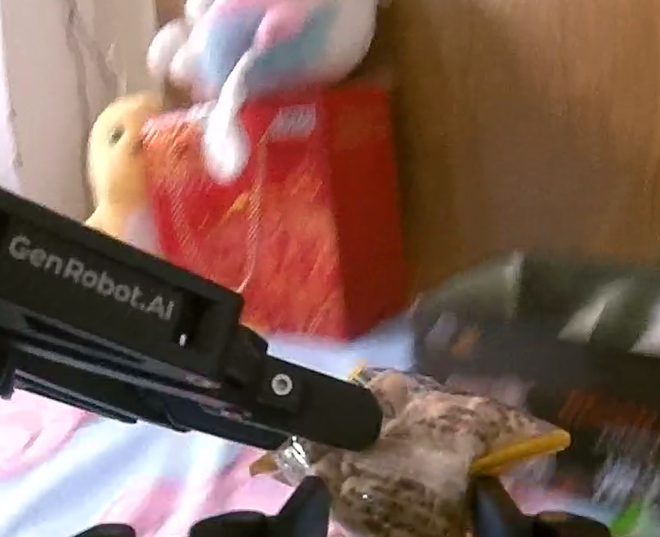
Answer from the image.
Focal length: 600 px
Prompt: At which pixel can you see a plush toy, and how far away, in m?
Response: (x=283, y=26), 0.404 metres

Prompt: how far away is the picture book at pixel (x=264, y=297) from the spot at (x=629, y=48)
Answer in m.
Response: I can't answer that: there isn't a picture book in the photo.

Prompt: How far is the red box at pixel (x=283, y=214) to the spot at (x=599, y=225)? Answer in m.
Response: approx 0.242 metres

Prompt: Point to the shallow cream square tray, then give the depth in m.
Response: I'd need a view that shows the shallow cream square tray, and this one doesn't.

